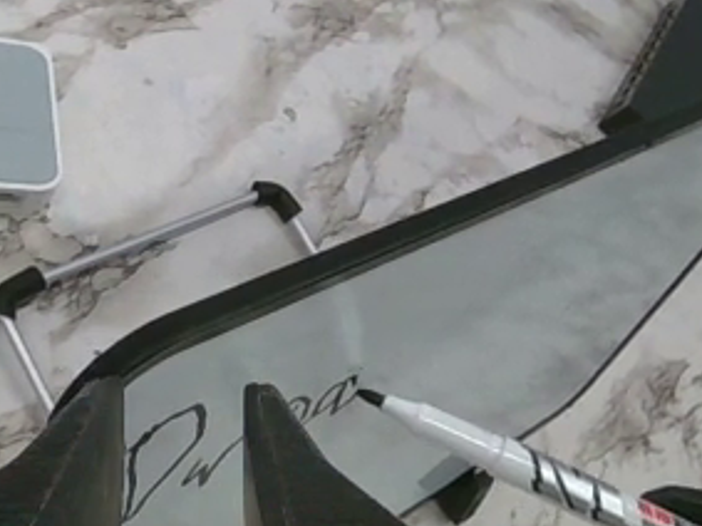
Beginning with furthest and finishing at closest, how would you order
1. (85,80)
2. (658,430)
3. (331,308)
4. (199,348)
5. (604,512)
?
(658,430)
(85,80)
(604,512)
(331,308)
(199,348)

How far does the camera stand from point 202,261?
418 mm

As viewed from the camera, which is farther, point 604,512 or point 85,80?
point 85,80

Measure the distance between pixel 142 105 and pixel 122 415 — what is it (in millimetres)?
305

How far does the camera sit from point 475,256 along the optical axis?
22.1cm

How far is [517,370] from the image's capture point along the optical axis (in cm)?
33.2

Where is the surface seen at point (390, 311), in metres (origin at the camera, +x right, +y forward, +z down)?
(0.008, 0.210, 0.010)

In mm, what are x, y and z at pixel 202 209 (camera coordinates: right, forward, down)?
(-67, 429, -24)

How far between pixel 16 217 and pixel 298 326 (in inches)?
9.13

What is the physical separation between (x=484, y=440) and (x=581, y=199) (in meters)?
0.062

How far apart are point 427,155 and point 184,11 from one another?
146 mm

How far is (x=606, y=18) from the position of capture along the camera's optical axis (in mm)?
663

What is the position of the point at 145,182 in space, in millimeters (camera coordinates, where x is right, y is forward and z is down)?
(-90, 418, -35)

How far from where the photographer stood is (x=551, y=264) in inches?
10.47

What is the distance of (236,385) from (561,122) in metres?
0.446

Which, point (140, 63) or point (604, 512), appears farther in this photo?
point (140, 63)

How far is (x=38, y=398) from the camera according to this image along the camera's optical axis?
1.155 feet

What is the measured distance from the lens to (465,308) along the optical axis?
0.802 ft

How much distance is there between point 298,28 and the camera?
0.507 meters

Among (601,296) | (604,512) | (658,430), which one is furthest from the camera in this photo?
(658,430)

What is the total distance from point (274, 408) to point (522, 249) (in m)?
0.124

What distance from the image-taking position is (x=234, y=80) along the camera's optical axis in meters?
0.469
